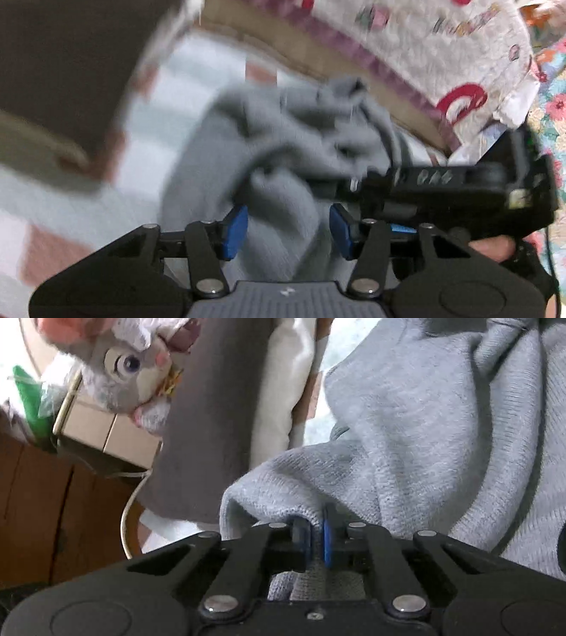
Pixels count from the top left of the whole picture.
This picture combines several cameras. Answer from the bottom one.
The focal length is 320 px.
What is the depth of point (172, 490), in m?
0.396
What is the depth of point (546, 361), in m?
0.169
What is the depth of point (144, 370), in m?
0.557
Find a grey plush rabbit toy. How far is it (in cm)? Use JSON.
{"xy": [122, 357], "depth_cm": 52.4}
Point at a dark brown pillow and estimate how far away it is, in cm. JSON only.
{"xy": [219, 408], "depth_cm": 34.0}
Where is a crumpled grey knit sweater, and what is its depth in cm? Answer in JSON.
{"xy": [425, 417], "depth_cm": 18.5}
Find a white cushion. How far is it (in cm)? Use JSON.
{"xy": [293, 348], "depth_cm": 41.3}
